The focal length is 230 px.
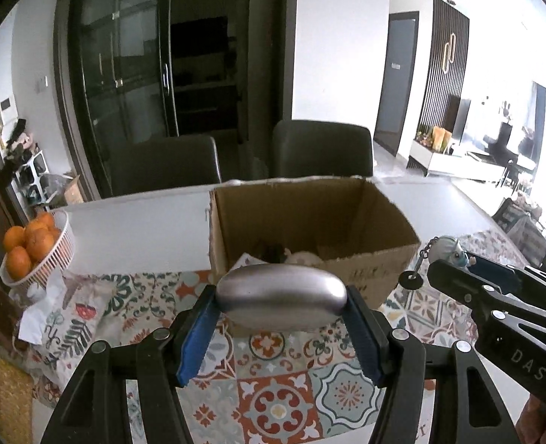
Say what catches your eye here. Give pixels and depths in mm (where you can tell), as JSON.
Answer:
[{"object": "patterned cloth", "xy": [72, 321]}, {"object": "tiled-pattern cloth", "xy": [283, 408], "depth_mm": 216}, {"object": "figurine", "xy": [452, 251], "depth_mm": 112}]

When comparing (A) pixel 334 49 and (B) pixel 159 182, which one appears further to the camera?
(A) pixel 334 49

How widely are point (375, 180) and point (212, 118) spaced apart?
2.155 metres

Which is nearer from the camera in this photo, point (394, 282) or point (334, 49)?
point (394, 282)

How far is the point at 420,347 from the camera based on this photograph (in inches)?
2.37

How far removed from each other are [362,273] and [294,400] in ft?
0.588

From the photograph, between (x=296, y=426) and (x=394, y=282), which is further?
(x=394, y=282)

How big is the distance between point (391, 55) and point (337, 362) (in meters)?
4.001

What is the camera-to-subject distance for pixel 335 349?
0.277m

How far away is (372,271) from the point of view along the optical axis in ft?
0.767

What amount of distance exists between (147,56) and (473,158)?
352.6 centimetres

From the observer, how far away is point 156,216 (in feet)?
1.669

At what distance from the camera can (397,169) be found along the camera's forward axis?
2.486m

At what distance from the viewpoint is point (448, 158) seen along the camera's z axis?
2019mm

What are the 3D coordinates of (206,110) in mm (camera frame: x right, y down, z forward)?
(-704, -1181, 2188)

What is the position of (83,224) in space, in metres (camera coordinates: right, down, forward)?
(-0.523, 0.000, 0.481)

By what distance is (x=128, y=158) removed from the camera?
600mm

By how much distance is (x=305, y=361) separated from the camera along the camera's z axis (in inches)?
10.46
